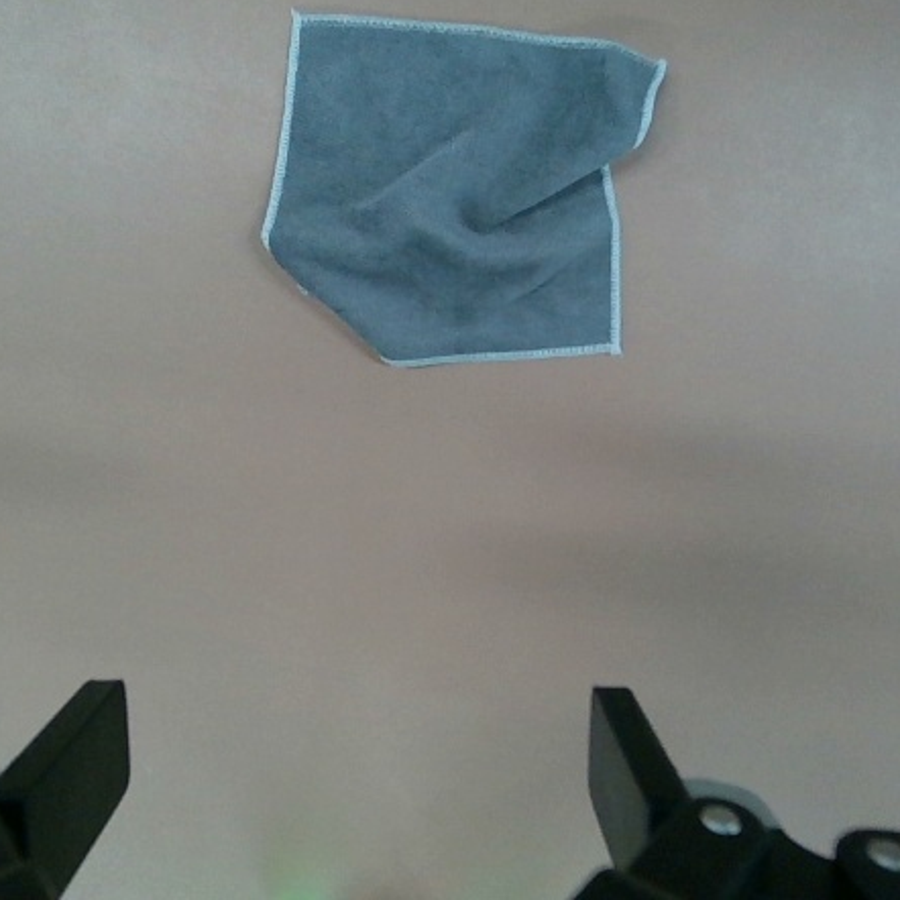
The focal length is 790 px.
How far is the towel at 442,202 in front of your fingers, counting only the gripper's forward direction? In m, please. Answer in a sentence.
Along the tool axis, the towel at 442,202 sits beyond the tool tip by 0.376 meters.
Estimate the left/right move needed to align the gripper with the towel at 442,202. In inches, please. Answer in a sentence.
The arm's lateral step to align the jaws with the towel at 442,202 is 1.2 inches right.
